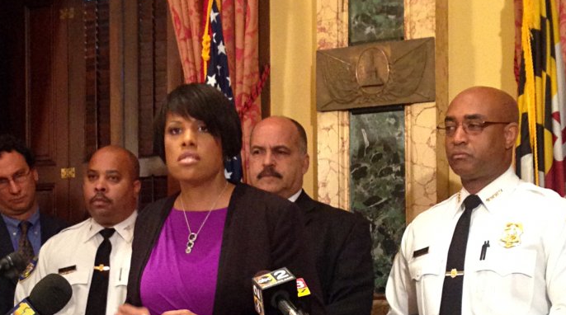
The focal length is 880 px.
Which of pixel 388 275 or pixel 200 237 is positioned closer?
pixel 200 237

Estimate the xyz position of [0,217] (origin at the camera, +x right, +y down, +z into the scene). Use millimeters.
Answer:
(-1499, 317, 4673)

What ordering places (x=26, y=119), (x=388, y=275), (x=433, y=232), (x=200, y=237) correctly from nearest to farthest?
(x=200, y=237)
(x=433, y=232)
(x=388, y=275)
(x=26, y=119)

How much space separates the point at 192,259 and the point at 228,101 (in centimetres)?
49

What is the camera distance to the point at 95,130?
17.5ft

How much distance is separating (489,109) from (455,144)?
21 centimetres

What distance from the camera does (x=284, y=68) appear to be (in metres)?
4.86

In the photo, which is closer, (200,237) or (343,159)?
(200,237)

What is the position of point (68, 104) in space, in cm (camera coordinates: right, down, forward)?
(-132, -33, 543)

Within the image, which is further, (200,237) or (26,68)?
(26,68)

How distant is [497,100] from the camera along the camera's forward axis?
3.51 m

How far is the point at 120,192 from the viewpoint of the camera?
423 cm

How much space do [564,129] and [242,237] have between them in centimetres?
201

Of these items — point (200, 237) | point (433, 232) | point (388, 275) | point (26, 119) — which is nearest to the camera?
point (200, 237)

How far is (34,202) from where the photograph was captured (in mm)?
4746

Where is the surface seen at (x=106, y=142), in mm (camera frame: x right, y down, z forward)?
(-1065, -92, 5322)

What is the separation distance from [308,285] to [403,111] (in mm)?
2010

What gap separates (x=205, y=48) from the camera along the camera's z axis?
4.53 m

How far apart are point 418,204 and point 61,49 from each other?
2.53 m

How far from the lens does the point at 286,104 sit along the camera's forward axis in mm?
4843

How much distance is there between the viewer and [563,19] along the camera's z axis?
3932mm

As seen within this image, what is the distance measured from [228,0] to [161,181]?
1158 millimetres

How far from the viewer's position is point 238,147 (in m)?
2.67
